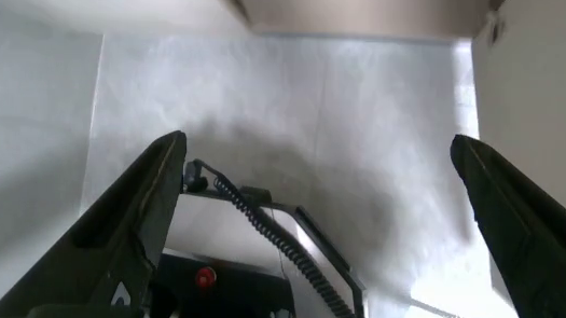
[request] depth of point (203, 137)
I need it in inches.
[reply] Close to 32.7 in.
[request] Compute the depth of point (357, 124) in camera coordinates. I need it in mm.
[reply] Estimated at 740 mm.
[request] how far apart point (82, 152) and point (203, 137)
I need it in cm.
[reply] Looks like 32.1 cm.
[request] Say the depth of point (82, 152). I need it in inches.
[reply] The camera is 35.2 in from point (82, 152).
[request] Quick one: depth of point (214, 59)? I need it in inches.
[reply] About 32.5 in from the camera.
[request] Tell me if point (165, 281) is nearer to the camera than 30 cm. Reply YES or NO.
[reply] NO
